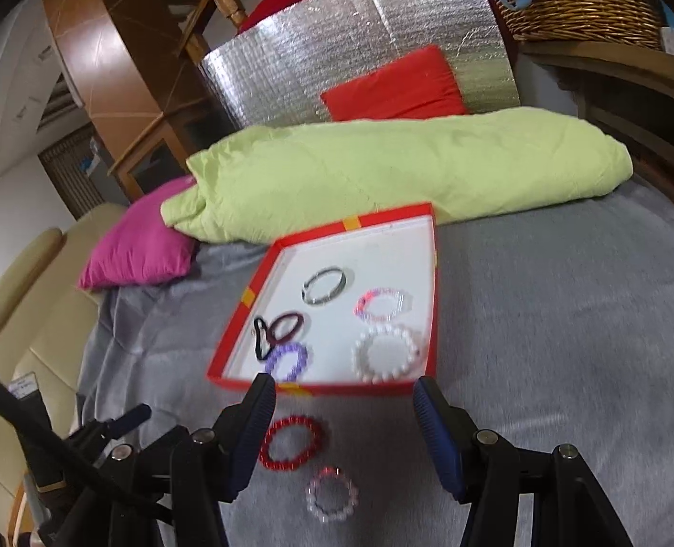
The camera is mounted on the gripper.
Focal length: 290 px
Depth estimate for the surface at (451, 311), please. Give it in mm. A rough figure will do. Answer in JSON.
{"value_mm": 275}

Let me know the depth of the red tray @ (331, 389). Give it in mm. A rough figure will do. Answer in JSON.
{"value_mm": 245}

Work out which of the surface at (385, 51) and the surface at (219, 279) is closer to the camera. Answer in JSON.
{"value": "surface at (219, 279)"}

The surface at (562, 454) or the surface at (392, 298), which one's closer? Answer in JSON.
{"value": "surface at (562, 454)"}

